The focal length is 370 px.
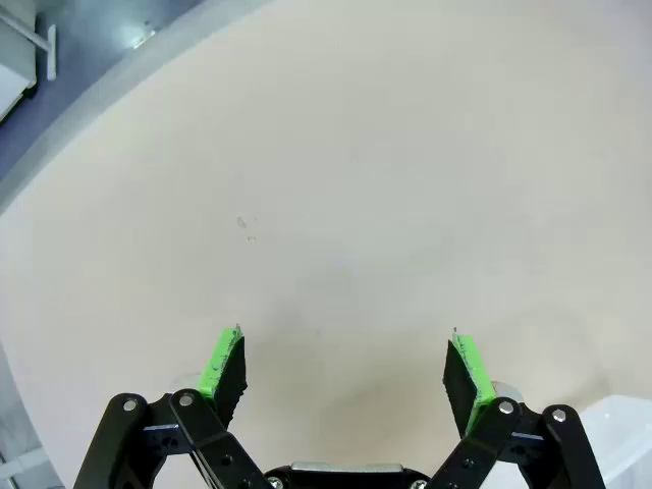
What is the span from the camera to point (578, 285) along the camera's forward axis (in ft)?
0.71

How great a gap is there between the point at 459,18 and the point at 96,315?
0.39m

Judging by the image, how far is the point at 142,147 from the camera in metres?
0.28

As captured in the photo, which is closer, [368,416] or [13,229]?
[368,416]

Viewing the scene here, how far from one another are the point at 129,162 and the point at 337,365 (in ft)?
0.76

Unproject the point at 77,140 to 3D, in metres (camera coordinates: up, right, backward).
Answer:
(0.106, -0.240, -0.290)

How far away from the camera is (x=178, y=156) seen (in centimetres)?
27.0

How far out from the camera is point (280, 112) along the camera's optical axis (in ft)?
0.85

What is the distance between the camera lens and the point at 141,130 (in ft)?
0.91

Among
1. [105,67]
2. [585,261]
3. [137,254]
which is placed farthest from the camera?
[105,67]

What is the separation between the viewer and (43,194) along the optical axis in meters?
0.29

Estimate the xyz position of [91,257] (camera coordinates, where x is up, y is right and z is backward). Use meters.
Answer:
(-0.006, -0.202, -0.273)

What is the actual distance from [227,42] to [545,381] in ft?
1.19

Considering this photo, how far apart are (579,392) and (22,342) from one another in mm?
499

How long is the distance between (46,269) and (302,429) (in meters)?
0.28

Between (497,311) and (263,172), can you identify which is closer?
(497,311)

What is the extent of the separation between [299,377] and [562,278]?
194 millimetres

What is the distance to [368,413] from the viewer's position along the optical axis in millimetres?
229

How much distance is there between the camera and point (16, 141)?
1322 mm

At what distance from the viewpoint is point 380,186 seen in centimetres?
24.4

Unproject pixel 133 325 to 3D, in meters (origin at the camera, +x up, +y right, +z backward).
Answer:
(-0.060, -0.151, -0.261)

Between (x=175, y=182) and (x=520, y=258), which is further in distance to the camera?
(x=175, y=182)

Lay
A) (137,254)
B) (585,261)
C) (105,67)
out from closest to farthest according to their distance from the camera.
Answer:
(585,261) → (137,254) → (105,67)
